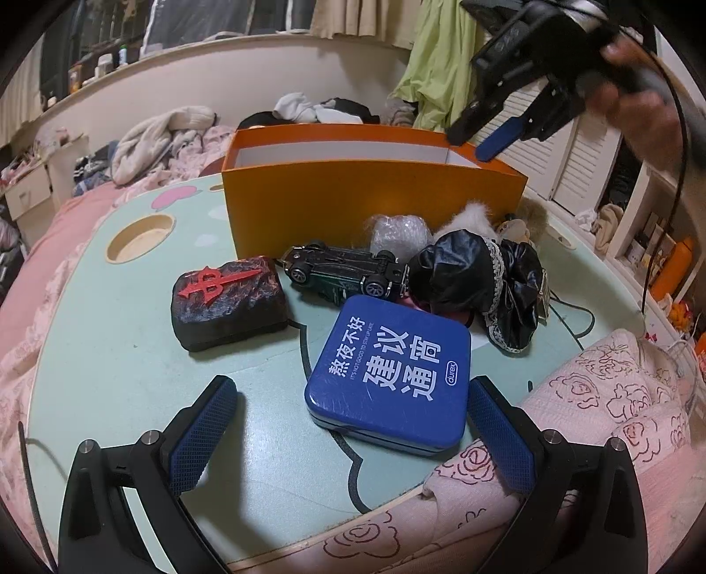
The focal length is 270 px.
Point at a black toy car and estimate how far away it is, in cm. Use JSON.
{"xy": [344, 270], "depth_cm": 14.3}
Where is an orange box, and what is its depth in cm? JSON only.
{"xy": [375, 199], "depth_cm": 16.3}
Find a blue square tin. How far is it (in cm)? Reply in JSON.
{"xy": [391, 373], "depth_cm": 10.7}
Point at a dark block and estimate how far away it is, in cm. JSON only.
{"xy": [230, 303], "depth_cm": 12.0}
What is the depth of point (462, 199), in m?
0.182
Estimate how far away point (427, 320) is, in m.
0.128
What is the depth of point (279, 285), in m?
0.132
